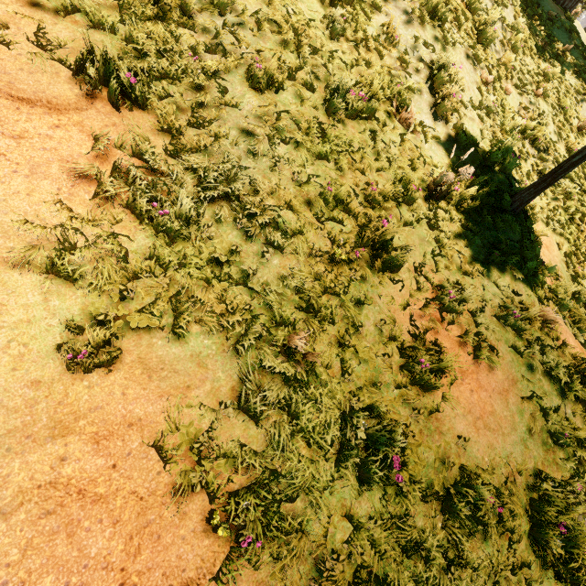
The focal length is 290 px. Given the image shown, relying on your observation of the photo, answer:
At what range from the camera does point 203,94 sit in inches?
132

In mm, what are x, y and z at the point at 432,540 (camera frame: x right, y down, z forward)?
(1256, 2227, 2635)

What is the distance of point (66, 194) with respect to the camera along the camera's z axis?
2527 mm

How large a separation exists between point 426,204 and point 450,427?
10.2ft

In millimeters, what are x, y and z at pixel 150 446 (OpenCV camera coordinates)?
(-1081, 1164, 2225)

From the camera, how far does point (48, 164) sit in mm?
2545

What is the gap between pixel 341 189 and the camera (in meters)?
3.60

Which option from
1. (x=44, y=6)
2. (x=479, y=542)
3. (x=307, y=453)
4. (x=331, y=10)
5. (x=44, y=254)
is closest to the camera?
(x=44, y=254)

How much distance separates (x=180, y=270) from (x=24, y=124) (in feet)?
6.08

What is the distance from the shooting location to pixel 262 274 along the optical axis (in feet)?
9.59

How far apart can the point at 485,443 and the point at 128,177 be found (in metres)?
4.72

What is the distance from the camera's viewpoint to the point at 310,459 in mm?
2559

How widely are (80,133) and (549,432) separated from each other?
6323mm

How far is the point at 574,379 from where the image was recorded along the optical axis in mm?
4031

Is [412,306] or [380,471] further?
[412,306]

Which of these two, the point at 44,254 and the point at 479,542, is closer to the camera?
the point at 44,254

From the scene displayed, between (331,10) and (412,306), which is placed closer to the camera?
(412,306)

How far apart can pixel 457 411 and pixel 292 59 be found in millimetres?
4905

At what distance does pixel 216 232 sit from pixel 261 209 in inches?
21.3

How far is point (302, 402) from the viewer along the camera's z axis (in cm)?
262

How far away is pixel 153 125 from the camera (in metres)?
3.06

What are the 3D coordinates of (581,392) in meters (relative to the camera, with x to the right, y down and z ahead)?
(3.97, 1.36, 4.02)

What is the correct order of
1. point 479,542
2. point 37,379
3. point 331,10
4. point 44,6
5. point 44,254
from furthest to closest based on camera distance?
point 331,10 → point 44,6 → point 479,542 → point 44,254 → point 37,379
